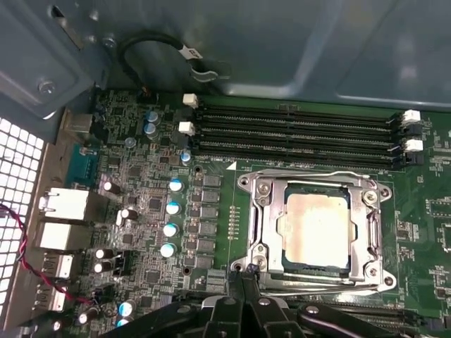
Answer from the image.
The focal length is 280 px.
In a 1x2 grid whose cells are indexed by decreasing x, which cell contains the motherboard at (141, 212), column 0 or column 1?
Column 1.
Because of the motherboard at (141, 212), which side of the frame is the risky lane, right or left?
Left.
